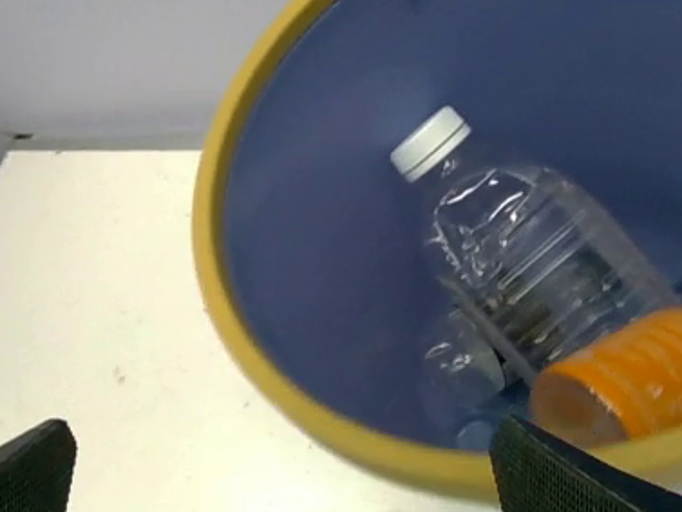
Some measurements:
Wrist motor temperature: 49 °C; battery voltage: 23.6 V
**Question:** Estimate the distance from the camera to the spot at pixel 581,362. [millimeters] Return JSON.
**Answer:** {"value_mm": 275}

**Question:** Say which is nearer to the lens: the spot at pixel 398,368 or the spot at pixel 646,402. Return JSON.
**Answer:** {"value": "spot at pixel 646,402"}

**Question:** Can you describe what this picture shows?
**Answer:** A round blue container with a yellow rim sits on a white surface, holding a clear plastic bottle with a white cap, a ribbed orange object and some other clear items, with dark gripper fingers at the lower edge.

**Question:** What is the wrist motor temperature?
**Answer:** 49 °C

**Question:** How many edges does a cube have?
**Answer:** A cube has twelve edges.

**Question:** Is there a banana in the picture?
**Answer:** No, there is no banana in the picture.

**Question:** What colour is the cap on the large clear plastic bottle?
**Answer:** The cap is white.

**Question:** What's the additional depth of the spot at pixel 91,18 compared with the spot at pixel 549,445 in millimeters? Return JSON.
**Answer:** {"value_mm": 514}

